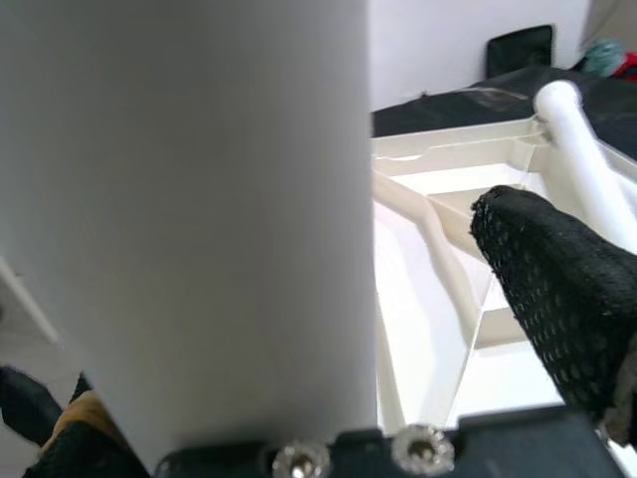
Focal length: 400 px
farther of the point at (72, 415) and the point at (214, 180) = the point at (72, 415)
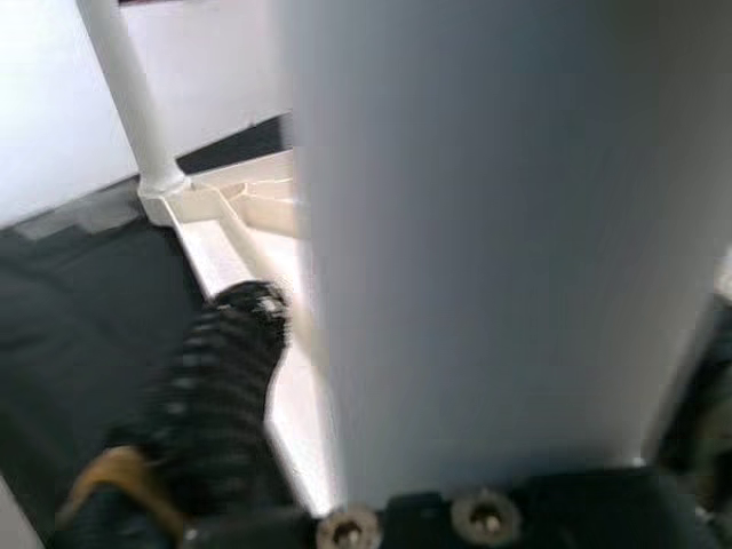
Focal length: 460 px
farther of the point at (247, 196) and the point at (621, 424) = the point at (247, 196)
